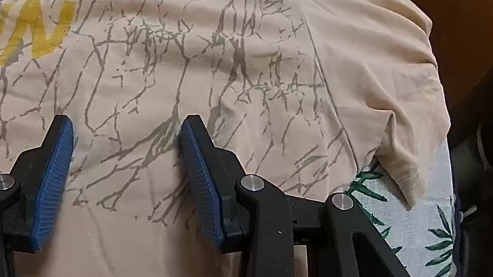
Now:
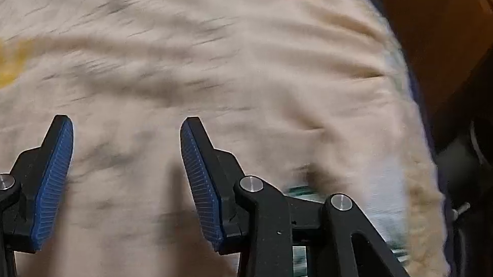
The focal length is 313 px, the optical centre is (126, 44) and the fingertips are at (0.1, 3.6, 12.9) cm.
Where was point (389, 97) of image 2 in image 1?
[438, 84]
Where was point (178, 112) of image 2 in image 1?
[242, 88]
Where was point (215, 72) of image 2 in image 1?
[280, 45]
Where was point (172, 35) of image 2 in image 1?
[231, 4]
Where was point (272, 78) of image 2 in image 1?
[338, 55]
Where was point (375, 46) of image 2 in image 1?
[420, 32]
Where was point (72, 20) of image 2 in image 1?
out of view
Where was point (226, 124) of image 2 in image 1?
[296, 101]
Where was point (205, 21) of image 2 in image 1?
out of view
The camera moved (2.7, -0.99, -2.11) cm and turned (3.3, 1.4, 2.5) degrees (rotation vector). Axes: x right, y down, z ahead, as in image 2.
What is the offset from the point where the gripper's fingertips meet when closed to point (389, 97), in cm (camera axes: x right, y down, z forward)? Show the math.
In image 1: (438, 84)
Lens distortion: too large to triangulate
Depth: about 15.2 cm
Right of the camera: about 17.8 cm
Down from the camera: about 3.6 cm
From the fingertips = (right, down, depth) - fingertips = (17.8, 3.6, 15.2) - (0.1, 3.6, 12.9) = (17.7, 0.0, 2.3) cm
Between the fingers? no
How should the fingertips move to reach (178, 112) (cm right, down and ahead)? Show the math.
In image 1: (242, 88)
Lens distortion: too large to triangulate
Depth: about 15.5 cm
Right of the camera: about 2.7 cm
Down from the camera: about 3.5 cm
From the fingertips = (right, down, depth) - fingertips = (2.7, 3.5, 15.5) - (0.1, 3.6, 12.9) = (2.6, -0.1, 2.6) cm
Between the fingers? no
